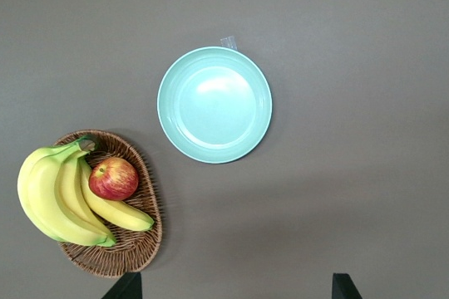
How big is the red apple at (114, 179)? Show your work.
True size: about 7.3 cm
Edges: (98, 164), (130, 195)
Apparent size = sqrt((130 - 98)^2 + (195 - 164)^2) = 45 px
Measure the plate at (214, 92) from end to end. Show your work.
True size: about 19.9 cm
Edges: (214, 46), (214, 163)
Apparent size = 163 - 46 = 117 px
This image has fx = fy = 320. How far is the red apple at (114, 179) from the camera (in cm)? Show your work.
Depth = focal length * true size / apparent size = 320 * 7.3 / 45 = 51.9 cm
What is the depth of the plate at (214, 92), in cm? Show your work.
Depth = focal length * true size / apparent size = 320 * 19.9 / 117 = 54.4 cm
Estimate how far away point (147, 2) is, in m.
0.554
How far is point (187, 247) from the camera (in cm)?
61.6
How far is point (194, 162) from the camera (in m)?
0.591
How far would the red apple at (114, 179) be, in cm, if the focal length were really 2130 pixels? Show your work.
Depth = focal length * true size / apparent size = 2130 * 7.3 / 45 = 345.5 cm
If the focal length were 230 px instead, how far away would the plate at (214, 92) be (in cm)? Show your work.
Depth = focal length * true size / apparent size = 230 * 19.9 / 117 = 39.1 cm
